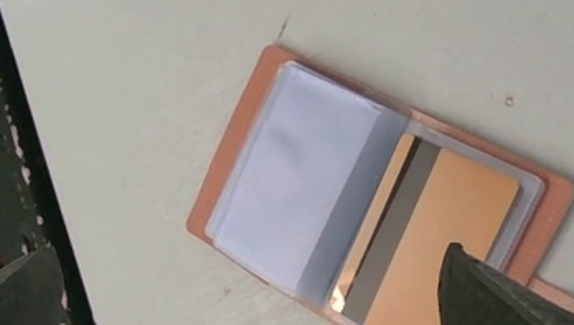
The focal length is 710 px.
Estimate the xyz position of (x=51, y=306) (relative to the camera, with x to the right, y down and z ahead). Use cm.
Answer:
(-4.7, 2.9, 14.0)

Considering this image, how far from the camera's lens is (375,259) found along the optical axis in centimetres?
31.3

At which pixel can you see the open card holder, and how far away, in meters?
[292,146], 0.335 meters

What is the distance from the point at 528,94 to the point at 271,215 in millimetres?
125

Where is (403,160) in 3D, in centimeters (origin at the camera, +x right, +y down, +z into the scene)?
(5.0, 0.0, 31.2)

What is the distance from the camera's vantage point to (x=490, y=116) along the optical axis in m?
0.31

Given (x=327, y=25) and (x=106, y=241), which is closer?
(x=327, y=25)

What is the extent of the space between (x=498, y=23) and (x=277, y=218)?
130mm

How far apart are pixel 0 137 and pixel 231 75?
6.58 inches

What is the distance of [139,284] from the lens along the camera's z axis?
38.1 cm

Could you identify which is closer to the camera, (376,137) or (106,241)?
(376,137)

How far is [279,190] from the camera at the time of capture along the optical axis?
1.102 feet

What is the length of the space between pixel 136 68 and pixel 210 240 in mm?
109

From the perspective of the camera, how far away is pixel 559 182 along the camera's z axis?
289 millimetres

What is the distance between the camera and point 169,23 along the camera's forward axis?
1.276 ft

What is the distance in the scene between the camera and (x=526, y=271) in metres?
0.29

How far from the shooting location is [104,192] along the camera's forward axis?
15.67 inches

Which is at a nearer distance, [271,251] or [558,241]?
[558,241]
